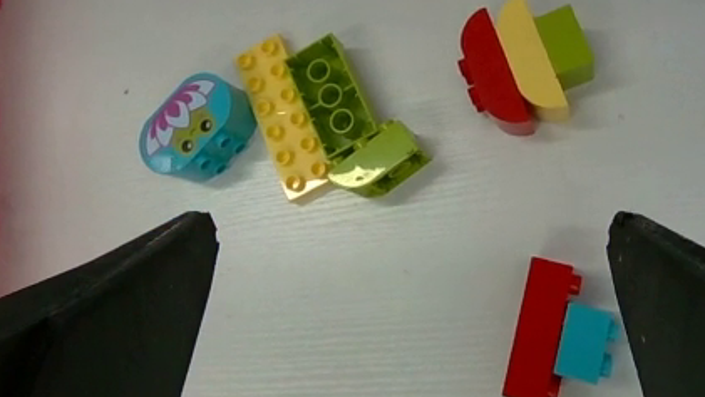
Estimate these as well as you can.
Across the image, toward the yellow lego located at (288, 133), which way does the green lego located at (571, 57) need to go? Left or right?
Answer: Left.
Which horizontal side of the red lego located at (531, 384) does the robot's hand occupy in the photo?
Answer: Left.
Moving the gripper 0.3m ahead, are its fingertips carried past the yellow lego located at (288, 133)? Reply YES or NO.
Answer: YES.
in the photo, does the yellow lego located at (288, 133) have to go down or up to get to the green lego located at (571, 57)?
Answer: Up.
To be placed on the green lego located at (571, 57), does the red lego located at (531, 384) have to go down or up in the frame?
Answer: Up.
